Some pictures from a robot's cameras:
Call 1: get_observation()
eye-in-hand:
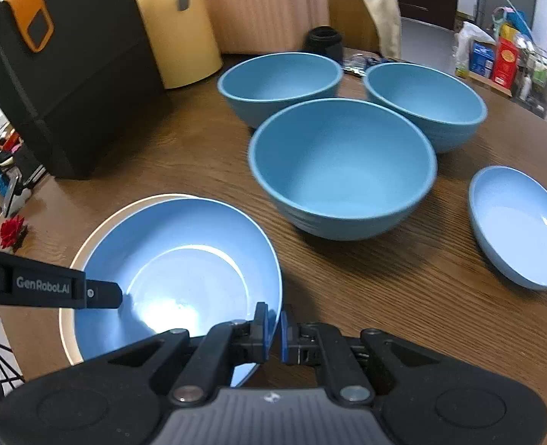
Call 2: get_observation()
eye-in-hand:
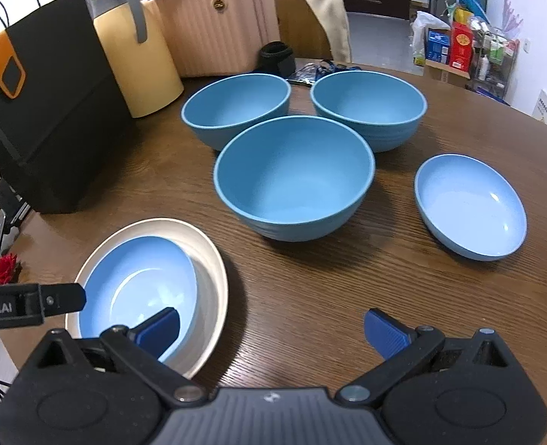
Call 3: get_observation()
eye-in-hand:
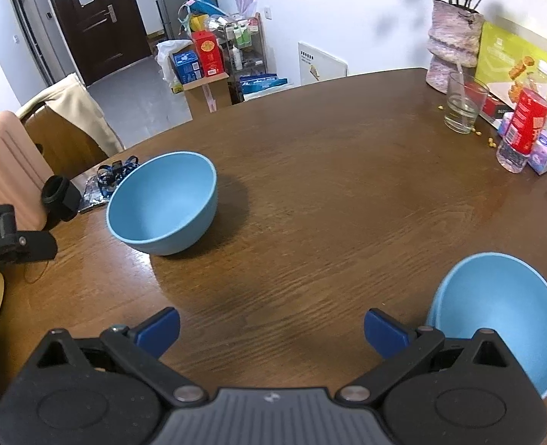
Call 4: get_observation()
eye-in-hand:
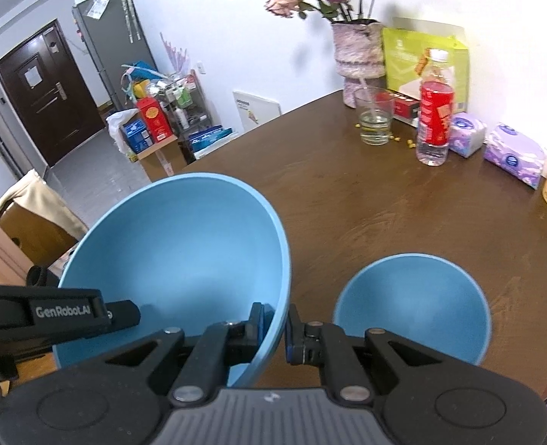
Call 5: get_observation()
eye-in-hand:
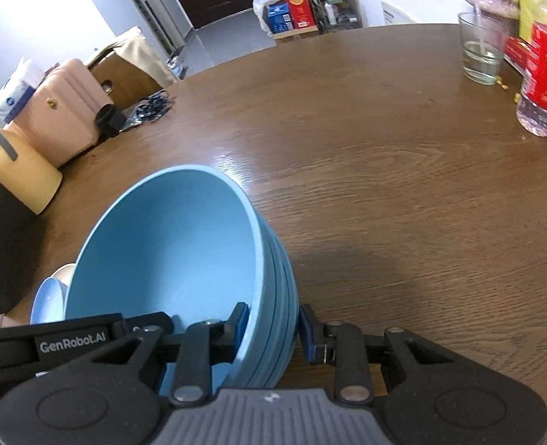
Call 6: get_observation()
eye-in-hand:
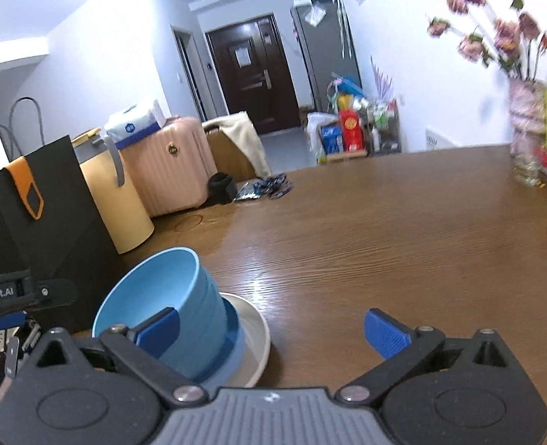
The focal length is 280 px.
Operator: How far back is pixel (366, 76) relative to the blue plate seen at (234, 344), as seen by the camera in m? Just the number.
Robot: 2.189
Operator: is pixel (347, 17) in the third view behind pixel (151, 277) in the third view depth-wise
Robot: Yes
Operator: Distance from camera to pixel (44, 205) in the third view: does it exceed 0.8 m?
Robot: No
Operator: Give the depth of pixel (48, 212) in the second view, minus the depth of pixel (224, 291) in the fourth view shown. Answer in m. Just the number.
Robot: 0.221
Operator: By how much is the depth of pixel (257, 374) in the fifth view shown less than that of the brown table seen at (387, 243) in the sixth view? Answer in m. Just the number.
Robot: 0.332
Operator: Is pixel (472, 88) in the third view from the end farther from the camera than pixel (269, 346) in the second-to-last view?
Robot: Yes
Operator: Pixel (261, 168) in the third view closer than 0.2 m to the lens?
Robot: No
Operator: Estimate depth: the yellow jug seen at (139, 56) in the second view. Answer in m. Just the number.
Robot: 0.416
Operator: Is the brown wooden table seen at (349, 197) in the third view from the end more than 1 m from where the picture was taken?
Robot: No
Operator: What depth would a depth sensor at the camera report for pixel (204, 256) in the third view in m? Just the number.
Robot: 0.338
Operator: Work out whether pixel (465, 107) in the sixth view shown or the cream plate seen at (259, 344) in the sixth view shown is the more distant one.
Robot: pixel (465, 107) in the sixth view shown
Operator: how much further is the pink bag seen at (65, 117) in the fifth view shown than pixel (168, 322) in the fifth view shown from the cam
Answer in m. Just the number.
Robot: 0.342
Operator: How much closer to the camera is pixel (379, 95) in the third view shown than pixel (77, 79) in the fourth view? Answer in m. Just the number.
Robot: 2.538
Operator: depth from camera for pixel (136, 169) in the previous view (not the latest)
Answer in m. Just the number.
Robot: 0.458
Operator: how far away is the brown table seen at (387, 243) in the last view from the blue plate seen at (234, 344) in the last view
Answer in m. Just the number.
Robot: 0.286
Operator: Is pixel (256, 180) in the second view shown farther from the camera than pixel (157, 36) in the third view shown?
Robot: No
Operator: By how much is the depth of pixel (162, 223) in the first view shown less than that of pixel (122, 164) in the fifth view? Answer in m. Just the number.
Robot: 0.303
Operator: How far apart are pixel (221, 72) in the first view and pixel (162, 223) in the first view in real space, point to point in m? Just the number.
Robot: 0.437
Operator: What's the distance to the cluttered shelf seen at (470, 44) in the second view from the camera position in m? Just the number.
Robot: 1.097
